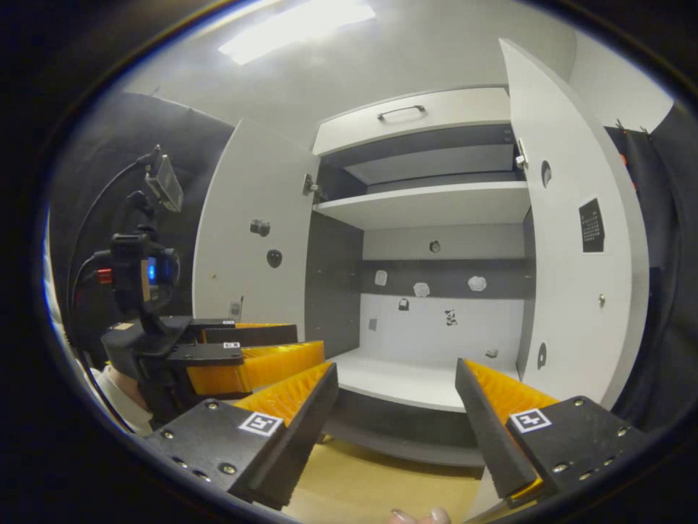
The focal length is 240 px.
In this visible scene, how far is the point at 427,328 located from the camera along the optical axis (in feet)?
1.964

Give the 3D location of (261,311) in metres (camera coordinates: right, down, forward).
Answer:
(-0.165, 0.101, 0.399)

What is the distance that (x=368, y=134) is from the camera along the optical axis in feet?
1.382

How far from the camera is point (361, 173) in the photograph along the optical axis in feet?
2.070

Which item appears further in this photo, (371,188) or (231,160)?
(371,188)

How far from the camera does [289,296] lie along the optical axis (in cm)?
46.1

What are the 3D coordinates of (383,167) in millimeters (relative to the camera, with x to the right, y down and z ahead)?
(82, -287, 566)

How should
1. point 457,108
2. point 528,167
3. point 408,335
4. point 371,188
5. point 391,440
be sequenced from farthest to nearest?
point 371,188 > point 408,335 > point 391,440 > point 457,108 > point 528,167

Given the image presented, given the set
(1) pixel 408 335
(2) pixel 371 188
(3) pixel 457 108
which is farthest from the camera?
(2) pixel 371 188

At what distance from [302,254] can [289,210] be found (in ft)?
0.358

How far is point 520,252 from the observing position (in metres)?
0.448

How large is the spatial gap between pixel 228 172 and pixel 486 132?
0.467 meters

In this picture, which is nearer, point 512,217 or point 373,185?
point 512,217

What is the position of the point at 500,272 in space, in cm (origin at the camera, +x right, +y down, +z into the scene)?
(37.1, 2.9, 48.4)

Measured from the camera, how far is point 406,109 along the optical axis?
1.256 ft

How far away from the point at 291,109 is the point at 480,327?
37.46 inches

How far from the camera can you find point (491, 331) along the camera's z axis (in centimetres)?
48.7

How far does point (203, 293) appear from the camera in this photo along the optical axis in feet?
0.985

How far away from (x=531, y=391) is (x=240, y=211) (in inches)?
17.15

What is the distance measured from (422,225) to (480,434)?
23.45 inches

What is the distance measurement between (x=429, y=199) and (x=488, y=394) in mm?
372

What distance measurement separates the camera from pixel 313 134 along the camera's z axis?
0.551m

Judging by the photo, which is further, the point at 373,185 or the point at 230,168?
the point at 373,185
